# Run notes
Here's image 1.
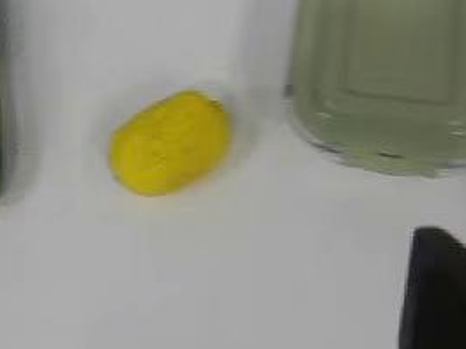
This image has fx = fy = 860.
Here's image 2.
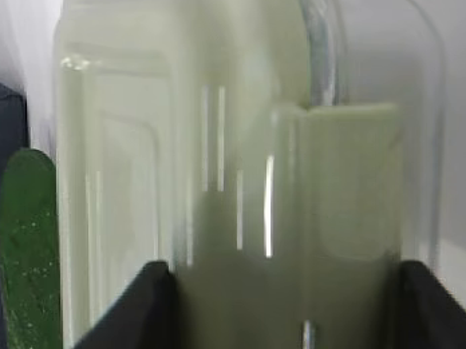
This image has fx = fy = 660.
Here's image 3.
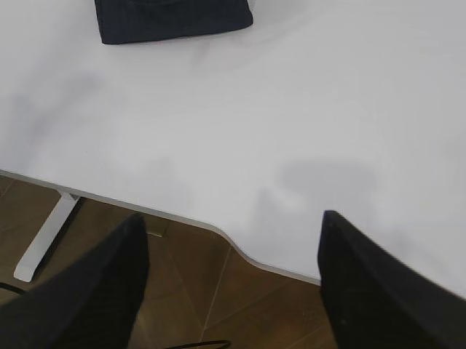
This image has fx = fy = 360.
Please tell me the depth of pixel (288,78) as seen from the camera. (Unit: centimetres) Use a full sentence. Judging by eye, pixel (288,78) is 49.3 cm from the camera.
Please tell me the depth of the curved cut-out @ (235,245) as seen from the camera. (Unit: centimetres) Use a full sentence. The curved cut-out @ (235,245) lies at roughly 36.2 cm from the camera.
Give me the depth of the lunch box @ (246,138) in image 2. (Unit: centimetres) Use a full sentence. In camera coordinates, the lunch box @ (246,138) in image 2 has a depth of 9.5 cm.
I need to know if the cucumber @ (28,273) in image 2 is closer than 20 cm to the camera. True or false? false
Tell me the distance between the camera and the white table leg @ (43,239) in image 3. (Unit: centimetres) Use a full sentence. The distance from the camera to the white table leg @ (43,239) in image 3 is 111.8 cm.
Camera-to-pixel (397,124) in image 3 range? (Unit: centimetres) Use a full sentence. The camera sees pixel (397,124) in image 3 at a depth of 43.7 cm.
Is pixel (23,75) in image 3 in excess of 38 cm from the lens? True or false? true
